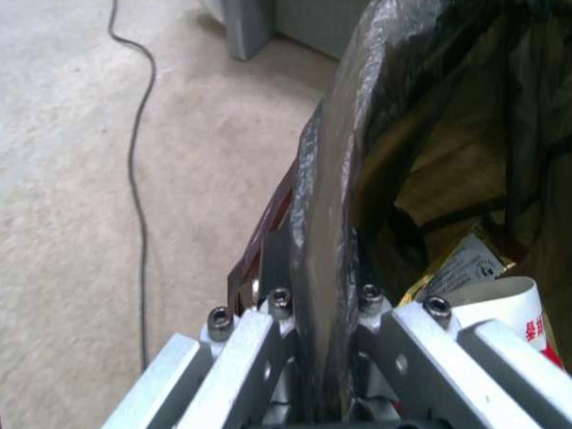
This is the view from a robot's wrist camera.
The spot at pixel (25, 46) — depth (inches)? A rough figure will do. around 33 in
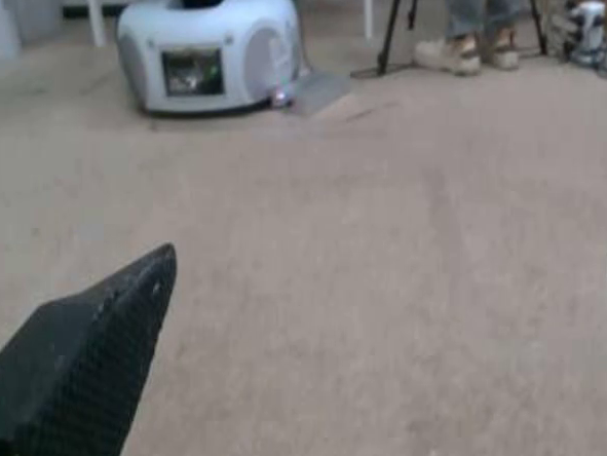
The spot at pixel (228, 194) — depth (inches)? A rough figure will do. around 42 in
